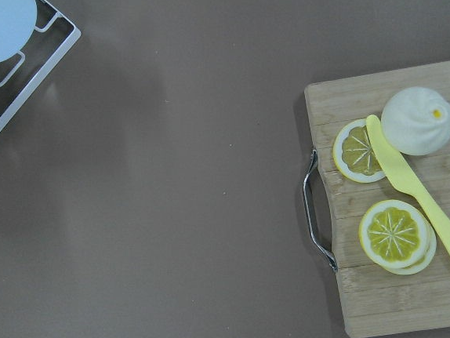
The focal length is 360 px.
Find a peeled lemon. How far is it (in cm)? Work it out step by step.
Location: (417, 117)
Opposite edges: (417, 87), (417, 154)
Apparent size = 154 - 87 = 67 px
Actual size ≈ 5.7 cm
Depth = focal length · actual size / apparent size = 360 · 5.7 / 67 = 30.6 cm
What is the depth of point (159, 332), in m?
0.355
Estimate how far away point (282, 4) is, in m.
0.366
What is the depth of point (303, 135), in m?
0.357
